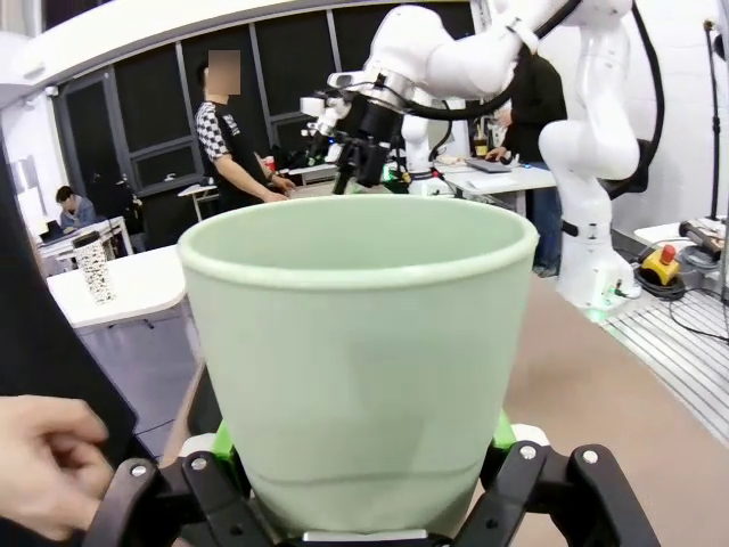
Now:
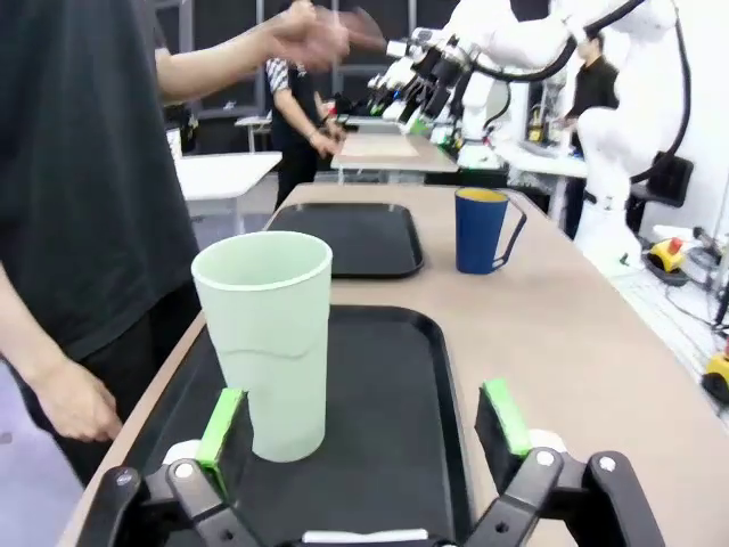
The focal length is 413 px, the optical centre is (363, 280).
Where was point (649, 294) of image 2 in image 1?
[653, 320]
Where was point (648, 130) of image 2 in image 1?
[624, 138]
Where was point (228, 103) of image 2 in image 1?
[168, 175]
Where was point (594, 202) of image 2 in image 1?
[576, 233]
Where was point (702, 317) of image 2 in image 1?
[714, 332]
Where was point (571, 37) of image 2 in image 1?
[522, 45]
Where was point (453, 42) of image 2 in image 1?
[381, 83]
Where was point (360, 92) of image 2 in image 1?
[297, 141]
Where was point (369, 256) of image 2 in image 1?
hidden
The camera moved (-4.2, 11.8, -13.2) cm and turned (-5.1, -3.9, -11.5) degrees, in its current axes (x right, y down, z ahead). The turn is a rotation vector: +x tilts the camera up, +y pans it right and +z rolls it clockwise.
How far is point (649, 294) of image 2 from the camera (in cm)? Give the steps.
Same point in image 1: (653, 320)
Lens distortion: too large to triangulate
Depth by eye ≈ 83.5 cm
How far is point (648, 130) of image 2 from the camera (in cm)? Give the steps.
Same point in image 1: (624, 138)
Lens distortion: too large to triangulate
Depth by eye ≈ 72.3 cm
